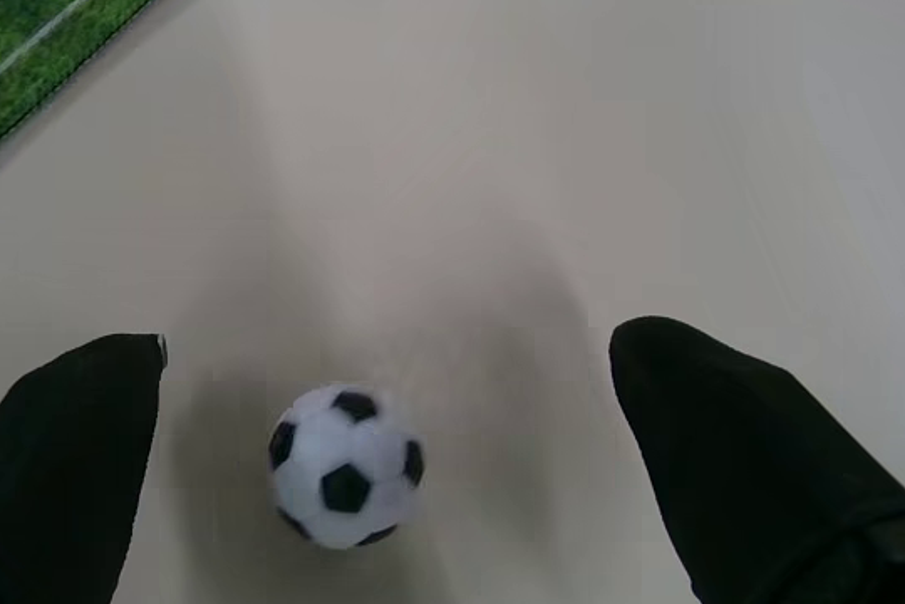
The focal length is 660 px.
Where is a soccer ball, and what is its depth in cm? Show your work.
Location: (346, 468)
Edges: (290, 409), (393, 528)
Apparent span = √((393 - 290)² + (528 - 409)²) = 157 px
Real span ≈ 2.3 cm
Distance from the camera = focal length · real span / apparent span = 660 · 2.3 / 157 = 9.7 cm
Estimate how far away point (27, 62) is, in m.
0.130
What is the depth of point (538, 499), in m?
0.109
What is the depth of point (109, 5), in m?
0.138
